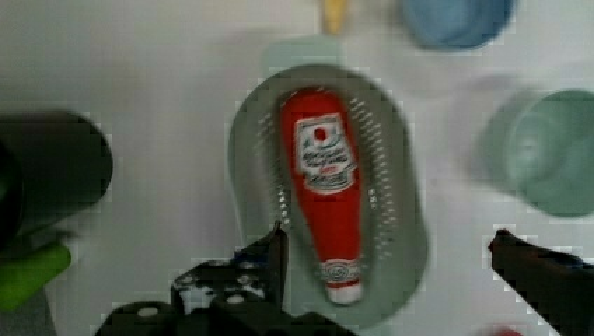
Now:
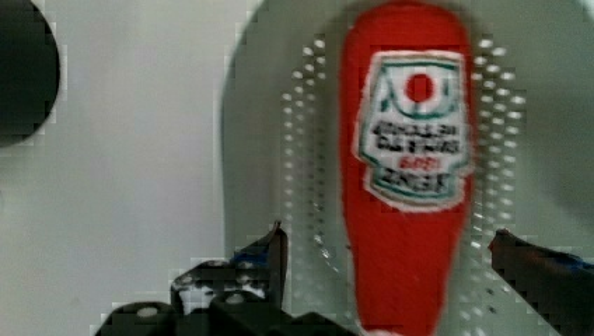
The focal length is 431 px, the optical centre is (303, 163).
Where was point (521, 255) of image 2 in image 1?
on the gripper
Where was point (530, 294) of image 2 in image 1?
on the gripper
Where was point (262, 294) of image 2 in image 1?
on the gripper
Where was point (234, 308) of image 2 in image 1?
on the gripper
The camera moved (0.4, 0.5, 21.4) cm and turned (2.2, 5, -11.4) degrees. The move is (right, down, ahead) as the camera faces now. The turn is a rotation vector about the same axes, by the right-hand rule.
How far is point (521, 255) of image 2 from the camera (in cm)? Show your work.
Same point in image 1: it moves with the camera, so can't triangulate
Depth by eye ~ 15.0 cm
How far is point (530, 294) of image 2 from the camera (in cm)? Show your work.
Same point in image 1: it moves with the camera, so can't triangulate
Depth by eye ~ 14.7 cm
